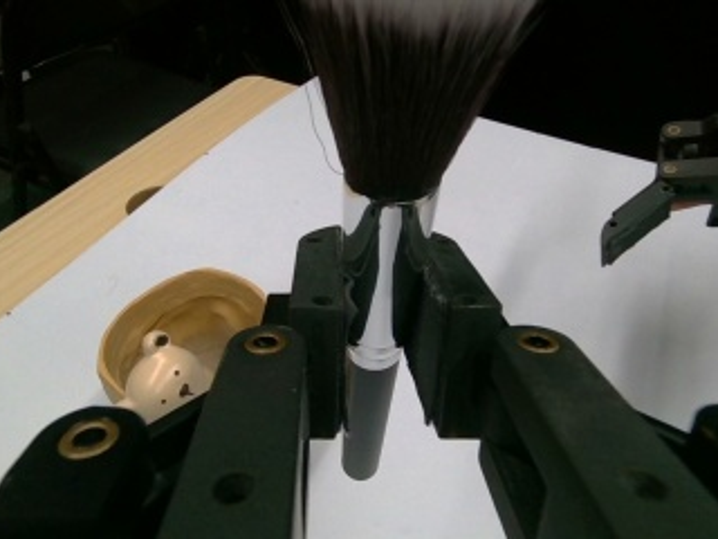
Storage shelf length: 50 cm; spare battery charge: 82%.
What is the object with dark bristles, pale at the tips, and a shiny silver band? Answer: It is a brush that looks like a makeup brush.
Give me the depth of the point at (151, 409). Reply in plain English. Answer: It's roughly 0.165 m from the lens.
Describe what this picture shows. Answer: A black robotic gripper holds an upright brush above a white-covered table, with a tan bowl-like object bearing a small animal face to the left and part of another gripper at the right.
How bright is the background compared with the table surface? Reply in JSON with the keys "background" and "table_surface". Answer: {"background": "dark", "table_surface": "bright"}
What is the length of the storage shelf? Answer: The storage shelf is 50 cm long.
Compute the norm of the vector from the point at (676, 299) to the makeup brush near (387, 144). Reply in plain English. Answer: About 0.346 m.
